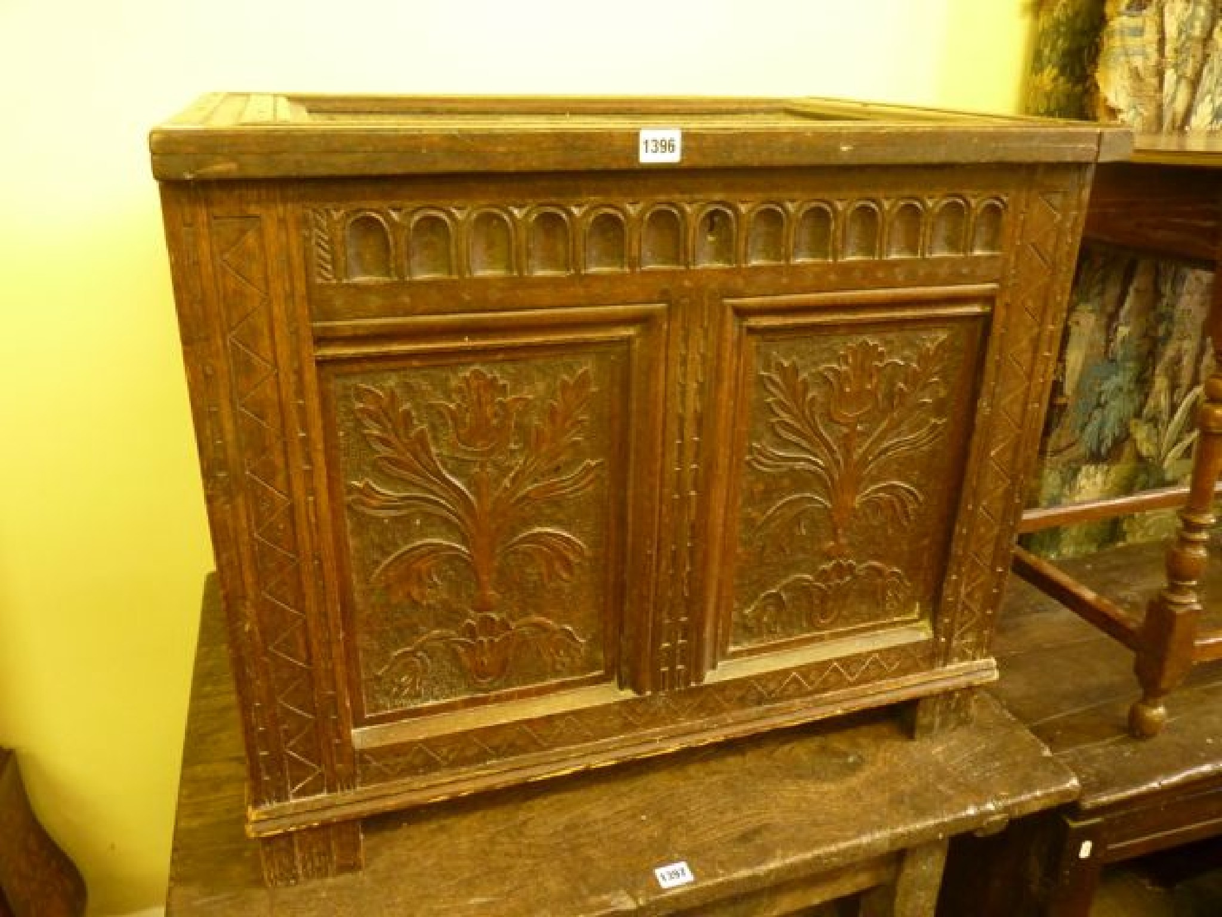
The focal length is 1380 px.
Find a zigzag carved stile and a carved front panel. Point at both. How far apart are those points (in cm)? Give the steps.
Zigzag carved stile: pixel (269, 514), depth ≈ 100.6 cm
Carved front panel: pixel (480, 521), depth ≈ 107.0 cm
Offset across the image ≈ 14.8 cm
Depth offset = 107.0 - 100.6 = 6.4 cm
Distance = sqrt(offset across the image^2 + depth offset^2) = sqrt(14.8^2 + 6.4^2) = 16.1 cm
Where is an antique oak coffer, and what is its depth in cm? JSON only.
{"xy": [599, 418], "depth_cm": 107.4}
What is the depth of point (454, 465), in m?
1.045
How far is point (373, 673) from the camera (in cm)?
109.6
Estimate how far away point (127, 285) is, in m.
1.402
